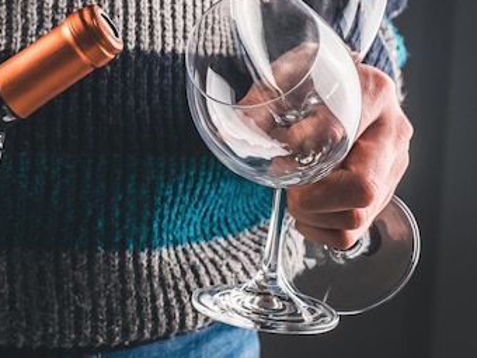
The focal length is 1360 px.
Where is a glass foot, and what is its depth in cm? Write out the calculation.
Pixel: (265, 309)
Endpoints: (192, 298), (338, 319)
Span in pixels = sqrt((338 - 192)**2 + (319 - 298)**2) = 148 px
True span ~ 7.3 cm
Depth = focal length * true span / span in pixels = 1360 * 7.3 / 148 = 67.1 cm
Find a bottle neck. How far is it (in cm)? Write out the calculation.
Pixel: (56, 61)
Endpoints: (3, 97), (111, 23)
Span in pixels = sqrt((111 - 3)**2 + (97 - 23)**2) = 131 px
True span ~ 5.8 cm
Depth = focal length * true span / span in pixels = 1360 * 5.8 / 131 = 60.2 cm
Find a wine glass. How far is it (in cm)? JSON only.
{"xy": [354, 7], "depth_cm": 68.1}
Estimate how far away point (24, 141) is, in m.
0.717
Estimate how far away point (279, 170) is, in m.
0.649
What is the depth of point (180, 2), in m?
0.745
